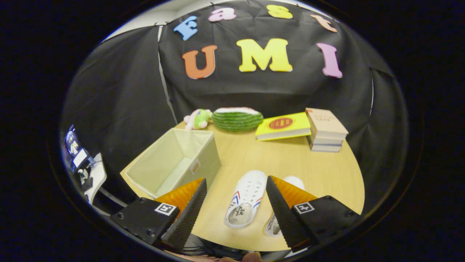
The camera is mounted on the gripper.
Input: What's the biggest dimension of the watermelon-slice cushion at (237, 118) in centimetres? Reply in plain English.
Output: 28.7 cm end to end.
Input: From this vantage point, how far off is the watermelon-slice cushion at (237, 118) in centimetres? Reply in plain English.
Output: Its depth is about 59.6 cm.
Input: Please report the distance between the lens and the small plush toy at (198, 118). (in centimetres) Reply in plain English.
Output: It's roughly 68.3 cm from the lens.
Input: Next: the light green fabric storage box at (174, 162) or the yellow book at (282, 125), which is closer to the camera? Reply in plain English.
Output: The light green fabric storage box is the nearer one.
